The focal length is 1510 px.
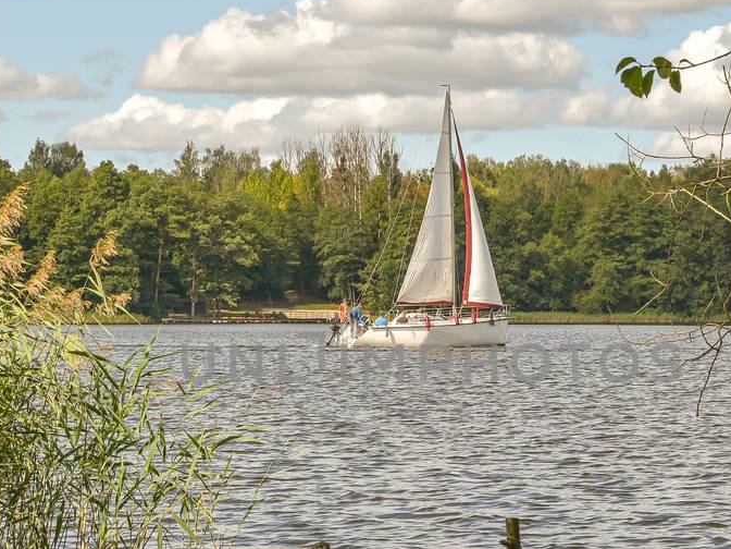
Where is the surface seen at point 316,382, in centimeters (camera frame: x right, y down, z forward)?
(-172, 379, 5271)

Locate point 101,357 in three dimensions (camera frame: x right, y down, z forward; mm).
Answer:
(-1917, 610, 11064)

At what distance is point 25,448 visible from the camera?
10.7 m

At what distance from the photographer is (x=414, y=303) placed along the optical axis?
72808mm

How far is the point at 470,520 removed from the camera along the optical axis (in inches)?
724

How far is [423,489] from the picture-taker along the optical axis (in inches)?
856

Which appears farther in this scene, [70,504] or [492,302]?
[492,302]

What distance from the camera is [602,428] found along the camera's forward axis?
33484 mm

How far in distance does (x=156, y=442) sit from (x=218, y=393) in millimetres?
29582

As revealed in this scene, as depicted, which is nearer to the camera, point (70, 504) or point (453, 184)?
point (70, 504)

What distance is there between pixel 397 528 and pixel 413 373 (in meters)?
43.0

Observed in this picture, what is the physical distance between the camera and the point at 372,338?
7749cm

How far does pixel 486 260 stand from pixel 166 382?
60.2 metres

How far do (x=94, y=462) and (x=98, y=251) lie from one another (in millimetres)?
1754

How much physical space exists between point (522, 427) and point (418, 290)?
3875 cm

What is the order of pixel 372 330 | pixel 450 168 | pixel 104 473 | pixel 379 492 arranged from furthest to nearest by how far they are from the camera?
1. pixel 372 330
2. pixel 450 168
3. pixel 379 492
4. pixel 104 473

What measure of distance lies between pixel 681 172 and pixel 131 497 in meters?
5.34

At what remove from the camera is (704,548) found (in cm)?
1624

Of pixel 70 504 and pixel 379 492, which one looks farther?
pixel 379 492

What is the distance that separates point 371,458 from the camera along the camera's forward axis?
1044 inches

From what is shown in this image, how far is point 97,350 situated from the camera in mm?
11328

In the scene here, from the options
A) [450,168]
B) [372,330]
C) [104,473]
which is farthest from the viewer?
[372,330]

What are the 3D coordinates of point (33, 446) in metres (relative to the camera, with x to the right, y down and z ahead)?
(-2.38, 1.23, 10.86)
